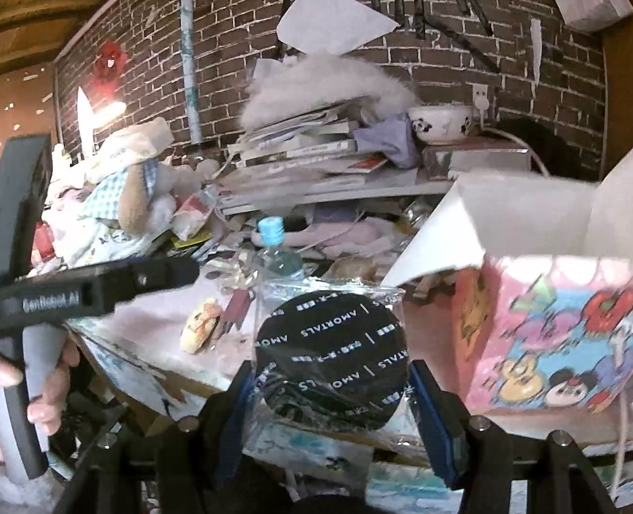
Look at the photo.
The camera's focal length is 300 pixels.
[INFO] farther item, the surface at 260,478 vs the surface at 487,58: The surface at 487,58.
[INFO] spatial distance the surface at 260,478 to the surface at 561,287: 38 cm.
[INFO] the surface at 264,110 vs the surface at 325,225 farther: The surface at 264,110.
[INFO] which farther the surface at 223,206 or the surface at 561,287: The surface at 223,206.
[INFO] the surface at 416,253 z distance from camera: 18 cm.
